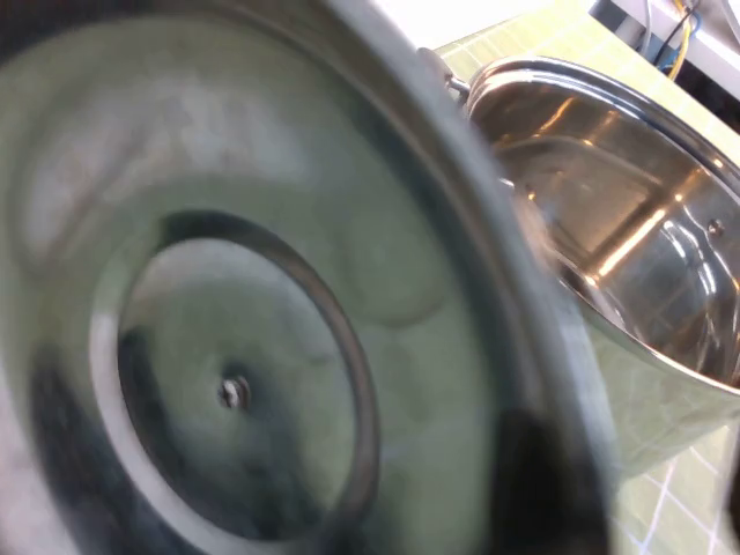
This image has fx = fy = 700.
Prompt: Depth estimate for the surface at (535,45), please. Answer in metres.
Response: Roughly 0.806 metres from the viewpoint.

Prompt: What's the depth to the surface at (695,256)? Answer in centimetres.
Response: I'd estimate 46.0 centimetres.

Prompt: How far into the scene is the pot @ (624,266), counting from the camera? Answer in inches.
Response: The pot @ (624,266) sits about 19.7 inches away.

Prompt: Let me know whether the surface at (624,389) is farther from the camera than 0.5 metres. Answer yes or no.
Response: no

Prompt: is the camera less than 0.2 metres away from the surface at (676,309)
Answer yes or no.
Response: no

